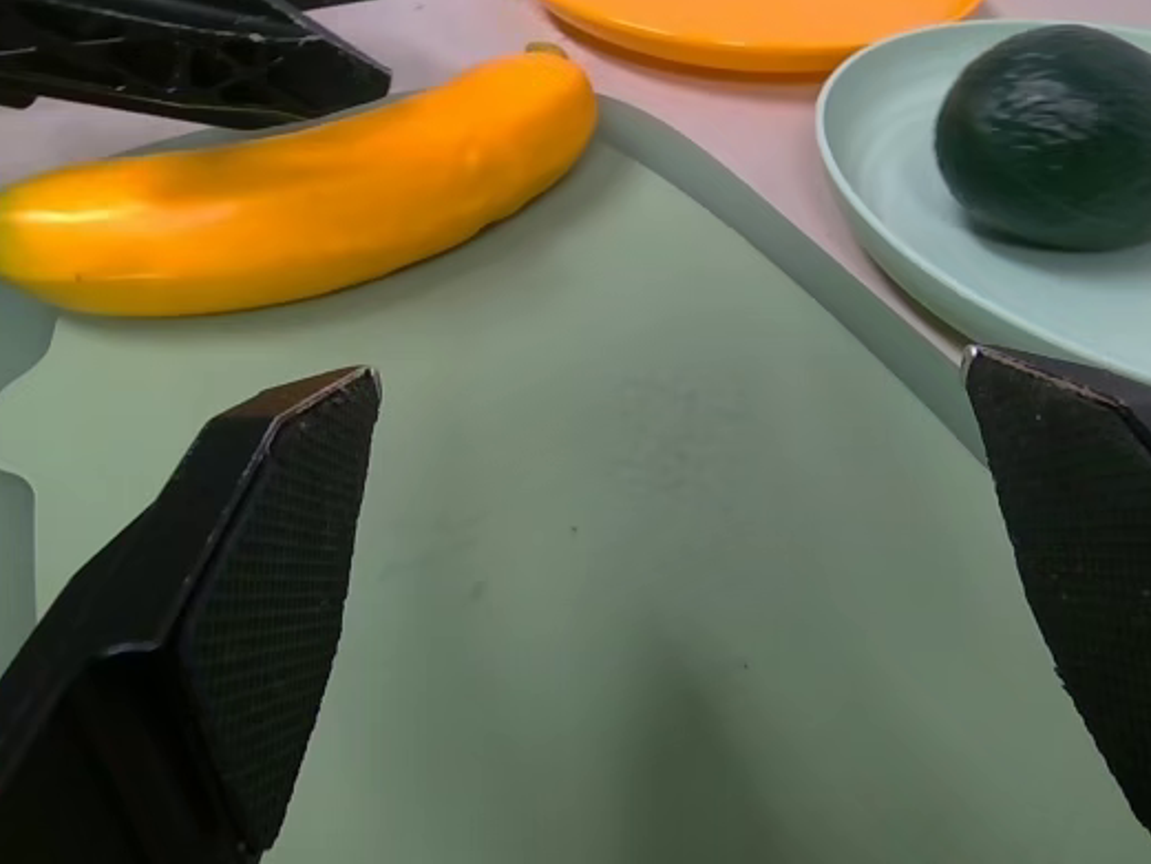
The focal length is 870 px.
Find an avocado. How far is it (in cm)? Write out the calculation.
Location: (1076, 144)
Edge pixels: (1090, 27), (1090, 250)
Apparent size = 250 − 27 = 223 px
Physical size ≈ 5.5 cm
Depth = focal length × physical size / apparent size = 870 × 5.5 / 223 = 21.5 cm
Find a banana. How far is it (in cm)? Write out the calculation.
Location: (317, 211)
Edge pixels: (3, 280), (593, 126)
Apparent size = √((593 − 3)² + (280 − 126)²) = 610 px
Physical size ≈ 14.6 cm
Depth = focal length × physical size / apparent size = 870 × 14.6 / 610 = 20.8 cm
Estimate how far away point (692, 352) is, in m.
0.20
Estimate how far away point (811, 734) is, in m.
0.14
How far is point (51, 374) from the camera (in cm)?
19.2
